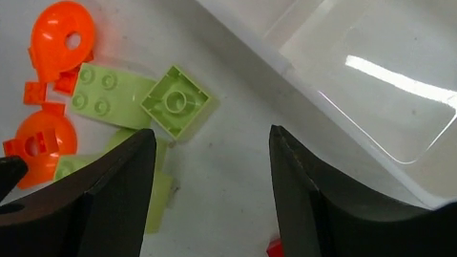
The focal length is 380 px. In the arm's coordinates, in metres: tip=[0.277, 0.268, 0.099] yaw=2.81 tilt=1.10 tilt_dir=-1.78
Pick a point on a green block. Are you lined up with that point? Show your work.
Green block: pixel (107, 96)
Where the gripper would land if lowered straight down: (248, 145)
Gap right in the picture ~ -0.081 m
Gap up in the picture ~ 0.030 m
Picture right, in the arm's axes = (cos(yaw), sin(yaw)) = (cos(2.81), sin(2.81)) = (-0.946, 0.326)
Picture up, in the arm's axes = (-sin(yaw), cos(yaw)) = (-0.326, -0.946)
Move = gap right * picture right + gap up * picture up = -0.081 * (-0.946, 0.326) + 0.030 * (-0.326, -0.946) = (0.067, -0.055) m
Goal = tip + move = (0.277, 0.268) + (0.067, -0.055) = (0.344, 0.213) m
Distance to move = sqrt(0.067**2 + (-0.055)**2) = 0.087 m
Lined up (within 0.02 m)? 0.087 >= 0.02, so no
